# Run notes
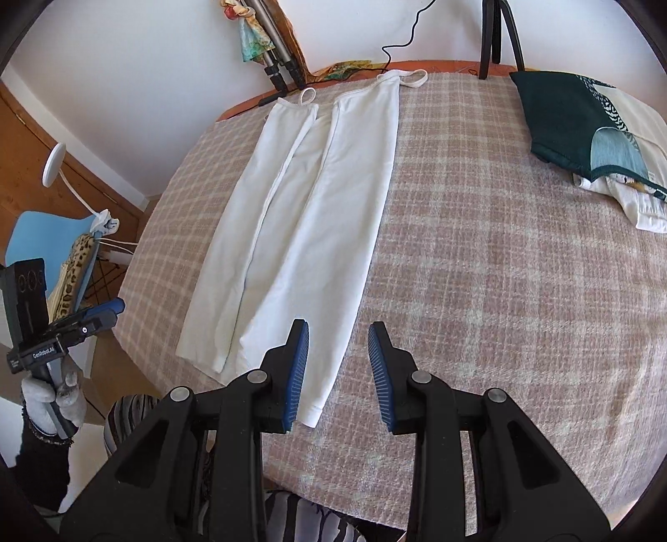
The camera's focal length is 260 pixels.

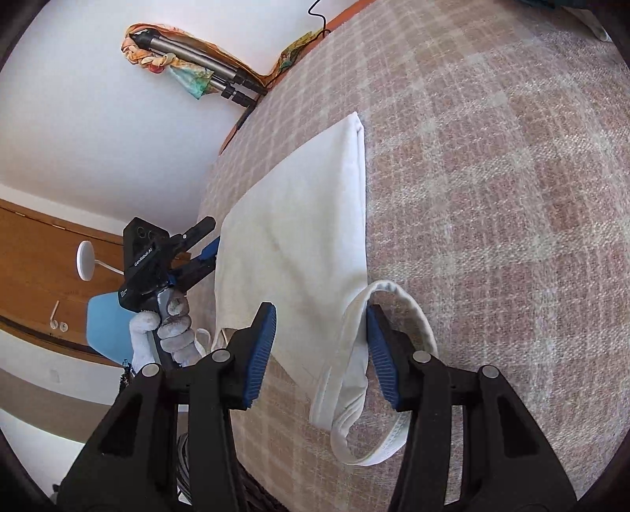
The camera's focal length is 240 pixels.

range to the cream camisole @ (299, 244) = 16 cm.
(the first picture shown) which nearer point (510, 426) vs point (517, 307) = Point (510, 426).
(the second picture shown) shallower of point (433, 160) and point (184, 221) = Point (433, 160).
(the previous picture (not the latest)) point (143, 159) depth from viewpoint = 94 cm.
